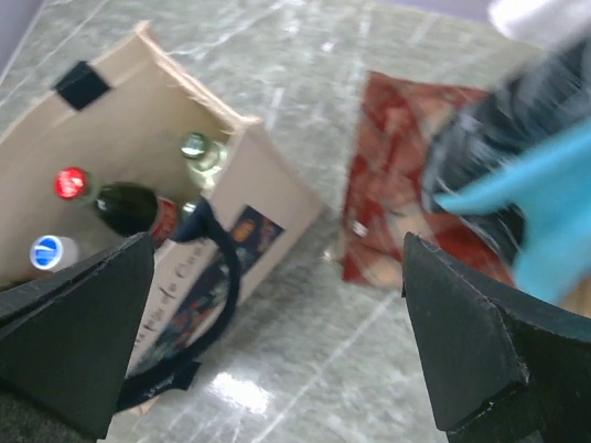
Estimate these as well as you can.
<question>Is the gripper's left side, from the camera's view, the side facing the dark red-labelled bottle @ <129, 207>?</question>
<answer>yes</answer>
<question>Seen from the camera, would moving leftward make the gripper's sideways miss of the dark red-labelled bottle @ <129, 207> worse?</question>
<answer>no</answer>
